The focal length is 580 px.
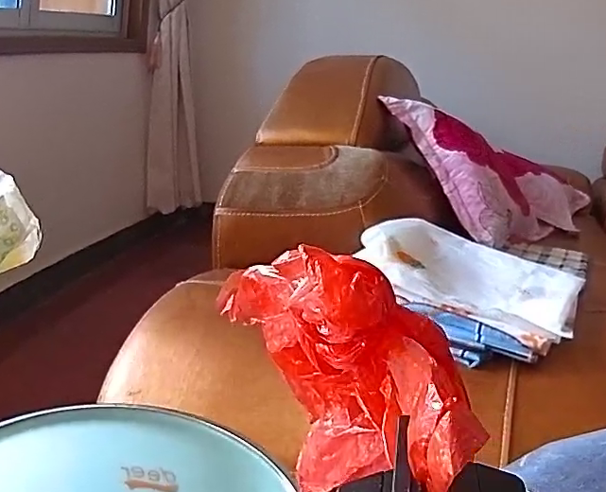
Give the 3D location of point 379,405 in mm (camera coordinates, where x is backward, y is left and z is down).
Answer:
(-116, -15, 33)

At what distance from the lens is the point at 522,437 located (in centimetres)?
71.0

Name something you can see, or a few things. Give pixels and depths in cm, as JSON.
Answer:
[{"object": "crumpled red plastic bag", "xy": [358, 361], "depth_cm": 12.0}]

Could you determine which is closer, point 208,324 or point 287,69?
point 208,324

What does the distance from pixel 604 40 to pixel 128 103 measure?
2075mm

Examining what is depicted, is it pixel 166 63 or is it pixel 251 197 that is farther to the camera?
pixel 166 63

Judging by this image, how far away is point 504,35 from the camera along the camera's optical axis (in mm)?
2332

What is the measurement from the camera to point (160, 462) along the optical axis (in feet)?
1.110

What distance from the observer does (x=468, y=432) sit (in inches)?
3.98

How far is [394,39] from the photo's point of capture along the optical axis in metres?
2.469

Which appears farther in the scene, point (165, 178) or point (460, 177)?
point (165, 178)

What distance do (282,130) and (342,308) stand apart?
4.353 feet

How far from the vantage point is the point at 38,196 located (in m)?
1.937

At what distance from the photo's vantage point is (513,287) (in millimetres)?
996

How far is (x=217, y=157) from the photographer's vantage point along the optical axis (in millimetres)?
2793

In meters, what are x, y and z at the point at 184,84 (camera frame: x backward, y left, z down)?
(-2.526, 0.547, -0.717)

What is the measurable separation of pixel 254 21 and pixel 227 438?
2.572 metres

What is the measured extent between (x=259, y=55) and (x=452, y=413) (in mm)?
2706
